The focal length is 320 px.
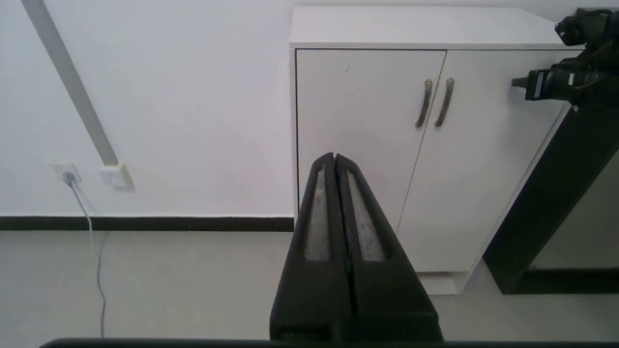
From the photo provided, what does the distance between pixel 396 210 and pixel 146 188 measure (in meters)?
0.797

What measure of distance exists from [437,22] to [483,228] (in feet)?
1.644

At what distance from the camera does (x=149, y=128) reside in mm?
895

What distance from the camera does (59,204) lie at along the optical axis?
3.559ft

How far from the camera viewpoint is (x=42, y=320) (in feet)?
3.049

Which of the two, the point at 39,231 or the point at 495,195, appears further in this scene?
the point at 39,231

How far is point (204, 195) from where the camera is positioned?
1067 mm

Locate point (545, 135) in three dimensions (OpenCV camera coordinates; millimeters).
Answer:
(460, -82, 605)

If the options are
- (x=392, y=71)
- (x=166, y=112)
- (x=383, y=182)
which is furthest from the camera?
(x=166, y=112)

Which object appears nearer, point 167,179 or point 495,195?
point 495,195

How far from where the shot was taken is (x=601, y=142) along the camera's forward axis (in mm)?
644

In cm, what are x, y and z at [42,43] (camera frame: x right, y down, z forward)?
(-62.4, -31.6, 74.2)

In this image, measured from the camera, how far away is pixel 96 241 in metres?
1.131

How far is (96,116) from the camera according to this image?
2.839ft

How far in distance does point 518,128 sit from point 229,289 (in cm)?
88.8

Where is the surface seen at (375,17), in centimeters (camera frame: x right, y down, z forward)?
(13.0, -30.5, 60.1)

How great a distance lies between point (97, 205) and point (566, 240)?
4.739 feet

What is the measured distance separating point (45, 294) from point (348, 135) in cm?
107.5

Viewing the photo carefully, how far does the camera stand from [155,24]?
0.721 metres

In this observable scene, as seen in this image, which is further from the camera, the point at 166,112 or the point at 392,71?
the point at 166,112

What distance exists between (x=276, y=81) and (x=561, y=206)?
75.4 cm

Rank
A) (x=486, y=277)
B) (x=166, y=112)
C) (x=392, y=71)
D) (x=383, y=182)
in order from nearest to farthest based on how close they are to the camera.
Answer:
(x=392, y=71) → (x=383, y=182) → (x=166, y=112) → (x=486, y=277)

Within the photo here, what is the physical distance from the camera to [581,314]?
0.964m
